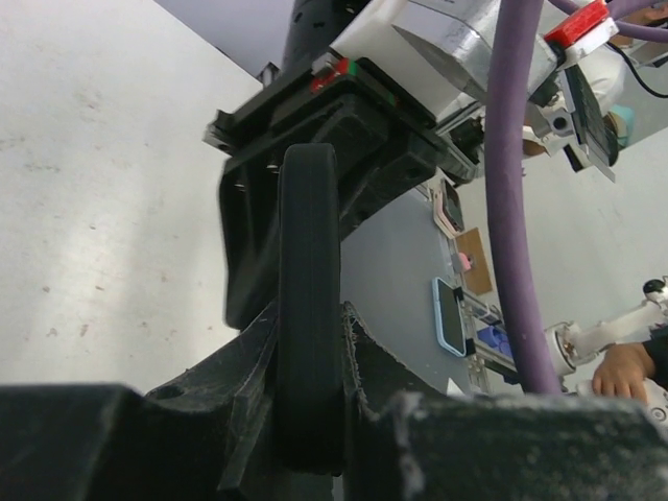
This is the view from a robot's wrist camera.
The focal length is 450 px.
Q1. Which is farther away in this picture, the black phone at (309,261) or point (5,148)?
A1. point (5,148)

Q2. Measured from the camera, is point (82,179) farther than point (121,74)? (yes/no)
A2. no

Q3. How far is point (600,283) from me, looking through this camera? Use centimeters. Number only.
A3. 233.6

Q4. Camera-to-point (242,214) range? Use centimeters. Number only.
A4. 23.5

Q5. camera to point (314,38) distance pls
Use centimeters. Number only.
A5. 21.7

